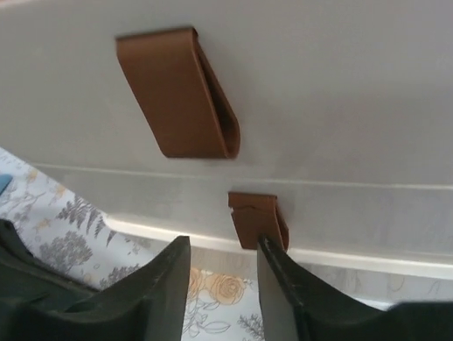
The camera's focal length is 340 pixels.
> which way to nudge the arm for the small brown handle near 256,217, left or right
Right
